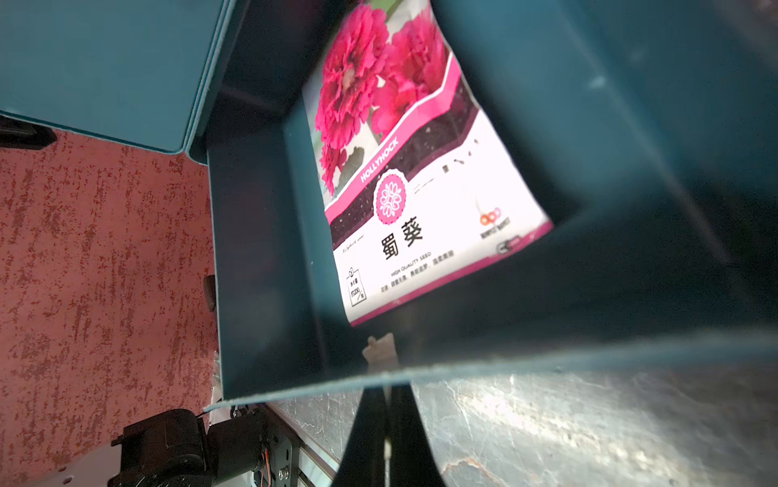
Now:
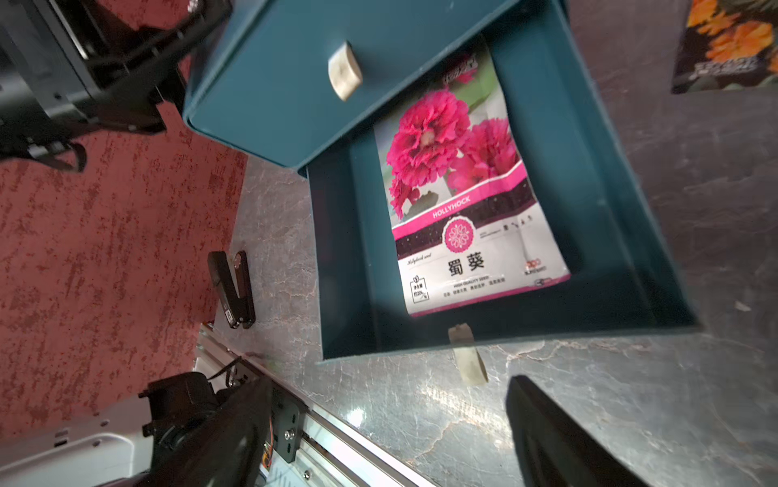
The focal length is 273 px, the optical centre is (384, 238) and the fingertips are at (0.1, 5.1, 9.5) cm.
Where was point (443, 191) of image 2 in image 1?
[369, 141]
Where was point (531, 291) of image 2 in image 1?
[493, 265]
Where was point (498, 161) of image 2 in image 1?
[429, 74]
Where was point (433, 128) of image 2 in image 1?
[352, 61]
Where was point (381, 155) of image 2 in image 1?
[310, 121]
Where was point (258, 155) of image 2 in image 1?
[135, 144]
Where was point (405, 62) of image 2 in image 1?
out of view
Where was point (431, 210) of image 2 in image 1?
[359, 172]
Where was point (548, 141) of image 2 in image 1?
[493, 12]
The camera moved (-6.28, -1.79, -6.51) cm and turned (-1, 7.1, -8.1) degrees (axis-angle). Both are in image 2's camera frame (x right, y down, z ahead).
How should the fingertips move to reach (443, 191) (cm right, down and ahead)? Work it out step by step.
In image 1: (369, 141)
Lens distortion: small
Without the rotation = (369, 141) rotated by (1, -7.1, 8.1) degrees = (349, 131)
Parallax in x = 349 - 443 = -94 px
Pixels from centre = 349 - 384 = -35 px
Depth = (focal length · move right - pixels from centre · move ahead) / parallax = (273 · (-6.28) - (-35) · (-6.51)) / (-94) = (-1714.44 - 227.85) / (-94) = -1942.29 / (-94) = 20.7 cm
Right of the camera ≈ 4.5 cm
Down from the camera ≈ -3.4 cm
From the fingertips = (right, down, depth) - fingertips = (4.5, -3.4, 20.7) - (0.1, 5.1, 9.5) = (4.4, -8.5, 11.2) cm
If I closed now, would that point be between the fingertips? no
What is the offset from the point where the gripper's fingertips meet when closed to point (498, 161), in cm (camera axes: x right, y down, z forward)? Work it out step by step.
In image 1: (429, 74)
Lens distortion: small
Without the rotation = (429, 74) rotated by (1, -7.1, 8.1) degrees = (418, 76)
Parallax in y = 76 - 161 = -85 px
Pixels from centre = 76 - 238 = -162 px
Depth = (focal length · move down - pixels from centre · move ahead) / parallax = (273 · (-1.79) - (-162) · (-6.51)) / (-85) = (-488.67 - 1054.62) / (-85) = -1543.29 / (-85) = 18.2 cm
Right of the camera ≈ 7.6 cm
Down from the camera ≈ -4.8 cm
From the fingertips = (right, down, depth) - fingertips = (7.6, -4.8, 18.2) - (0.1, 5.1, 9.5) = (7.5, -9.9, 8.7) cm
If I closed now, would that point be between the fingertips? no
